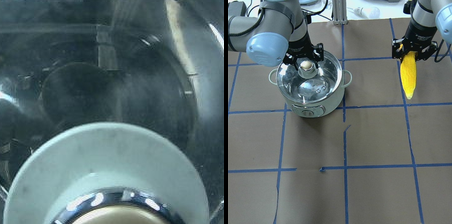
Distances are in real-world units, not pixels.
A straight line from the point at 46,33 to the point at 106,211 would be 4 in long.
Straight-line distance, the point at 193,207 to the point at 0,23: 4 in.
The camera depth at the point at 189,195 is 6 in.
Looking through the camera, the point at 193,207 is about 6 in away.
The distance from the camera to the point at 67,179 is 5 in.
